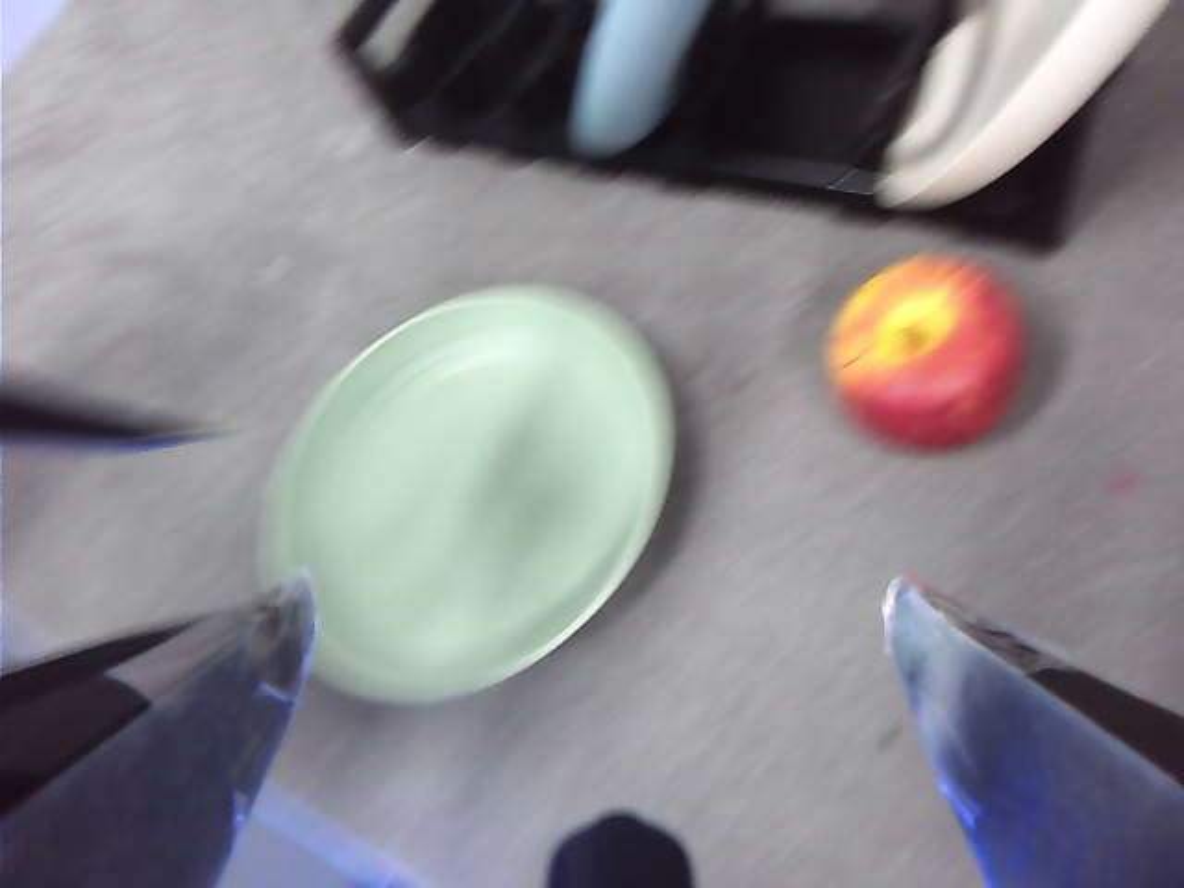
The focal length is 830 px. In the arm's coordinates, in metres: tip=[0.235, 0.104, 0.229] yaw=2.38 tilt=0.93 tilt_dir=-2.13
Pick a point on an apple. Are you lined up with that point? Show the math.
Apple: at (925, 352)
Where the gripper would land if it went straight down: (754, 794)
Error right in the image ≈ 0.083 m
Error up in the image ≈ 0.141 m
Image right, in the arm's axes = (cos(yaw), sin(yaw)) = (cos(2.38), sin(2.38)) = (-0.724, 0.690)
Image up, in the arm's axes = (-sin(yaw), cos(yaw)) = (-0.690, -0.724)
Move = error right × image right + error up × image up = 0.083 × (-0.724, 0.690) + 0.141 × (-0.690, -0.724) = (-0.157, -0.045) m
Target = tip + move = (0.235, 0.104) + (-0.157, -0.045) = (0.078, 0.059) m
Length of the move = √((-0.157)² + (-0.045)²) = 0.163 m
Lined up (within 0.02 m)? 0.163 ≥ 0.02, so no
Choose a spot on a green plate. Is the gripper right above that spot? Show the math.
Green plate: at (470, 487)
Where the gripper would land if it went straight down: (754, 794)
Error right in the image ≈ -0.129 m
Error up in the image ≈ 0.146 m
Image right, in the arm's axes = (cos(yaw), sin(yaw)) = (cos(2.38), sin(2.38)) = (-0.724, 0.690)
Image up, in the arm's axes = (-sin(yaw), cos(yaw)) = (-0.690, -0.724)
Move = error right × image right + error up × image up = -0.129 × (-0.724, 0.690) + 0.146 × (-0.690, -0.724) = (-0.007, -0.195) m
Target = tip + move = (0.235, 0.104) + (-0.007, -0.195) = (0.228, -0.091) m
Length of the move = √((-0.007)² + (-0.195)²) = 0.195 m
Lined up (within 0.02 m)? 0.195 ≥ 0.02, so no
